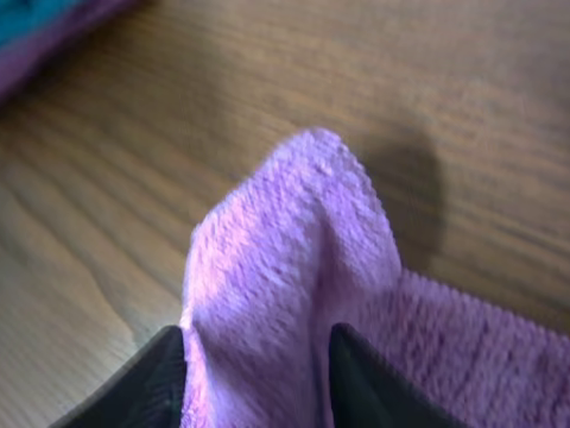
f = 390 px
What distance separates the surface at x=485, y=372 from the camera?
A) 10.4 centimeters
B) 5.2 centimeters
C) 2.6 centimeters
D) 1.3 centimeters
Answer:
A) 10.4 centimeters
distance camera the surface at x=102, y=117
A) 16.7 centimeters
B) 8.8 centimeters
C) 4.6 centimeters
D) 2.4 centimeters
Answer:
A) 16.7 centimeters
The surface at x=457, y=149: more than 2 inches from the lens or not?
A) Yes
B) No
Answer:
A) Yes
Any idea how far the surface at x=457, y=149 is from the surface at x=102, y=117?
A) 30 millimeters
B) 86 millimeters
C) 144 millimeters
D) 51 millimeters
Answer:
C) 144 millimeters
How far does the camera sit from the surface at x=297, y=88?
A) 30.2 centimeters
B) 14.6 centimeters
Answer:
B) 14.6 centimeters
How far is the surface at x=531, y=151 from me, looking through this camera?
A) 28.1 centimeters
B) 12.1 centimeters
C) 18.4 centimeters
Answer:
B) 12.1 centimeters
